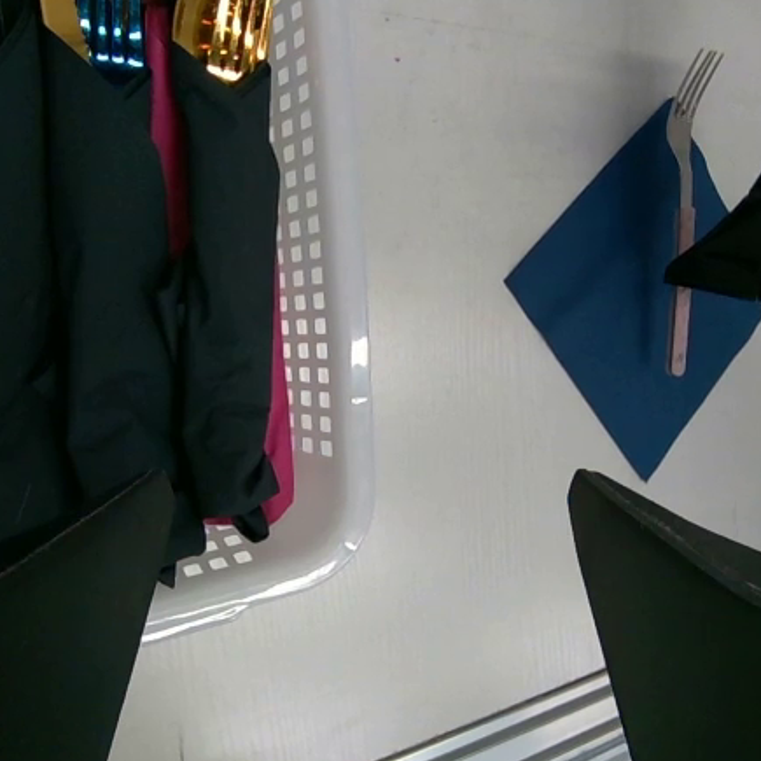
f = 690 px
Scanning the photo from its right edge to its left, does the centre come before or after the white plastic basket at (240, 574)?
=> before
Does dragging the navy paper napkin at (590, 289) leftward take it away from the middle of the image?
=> no
